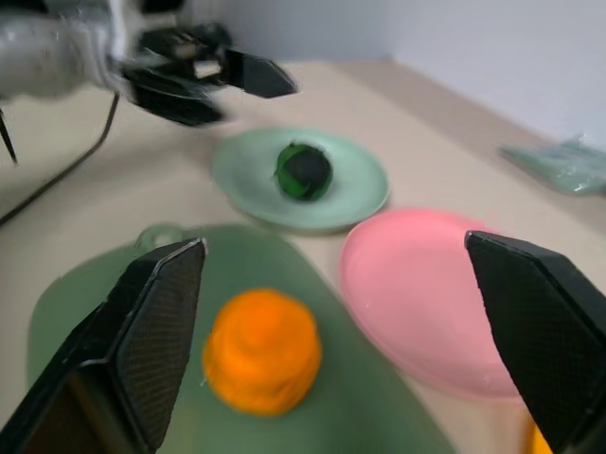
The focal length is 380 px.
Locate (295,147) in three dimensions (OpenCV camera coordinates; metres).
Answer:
(-0.002, -0.082, 0.385)

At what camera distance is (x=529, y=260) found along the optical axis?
73 millimetres

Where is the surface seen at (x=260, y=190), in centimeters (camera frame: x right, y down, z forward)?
(-4.0, -3.8, 39.7)

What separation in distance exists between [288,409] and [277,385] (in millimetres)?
28

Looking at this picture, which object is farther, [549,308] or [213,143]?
[213,143]

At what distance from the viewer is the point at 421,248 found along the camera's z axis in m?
0.36

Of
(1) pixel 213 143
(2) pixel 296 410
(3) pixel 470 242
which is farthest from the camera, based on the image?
(1) pixel 213 143

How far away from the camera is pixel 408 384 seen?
0.25m

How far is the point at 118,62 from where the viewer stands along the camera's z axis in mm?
269

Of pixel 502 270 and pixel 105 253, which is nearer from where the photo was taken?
pixel 502 270

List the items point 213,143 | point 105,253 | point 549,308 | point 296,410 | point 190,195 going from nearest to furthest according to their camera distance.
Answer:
1. point 549,308
2. point 296,410
3. point 105,253
4. point 190,195
5. point 213,143

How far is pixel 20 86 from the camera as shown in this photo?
0.913ft

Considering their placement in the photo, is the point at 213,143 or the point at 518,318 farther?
the point at 213,143

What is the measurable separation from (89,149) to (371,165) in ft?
1.06

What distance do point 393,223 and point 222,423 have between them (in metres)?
0.24

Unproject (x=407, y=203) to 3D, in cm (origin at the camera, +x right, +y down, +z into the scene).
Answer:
(12.2, -2.5, 41.4)

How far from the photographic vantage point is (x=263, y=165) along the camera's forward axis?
1.430 feet

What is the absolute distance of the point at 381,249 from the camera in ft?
1.15

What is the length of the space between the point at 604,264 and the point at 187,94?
43.1 cm

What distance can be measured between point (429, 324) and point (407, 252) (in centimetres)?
8.0

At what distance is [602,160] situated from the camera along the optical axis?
0.54m

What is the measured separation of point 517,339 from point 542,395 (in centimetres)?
1.1

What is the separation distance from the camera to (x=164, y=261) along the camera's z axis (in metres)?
0.08
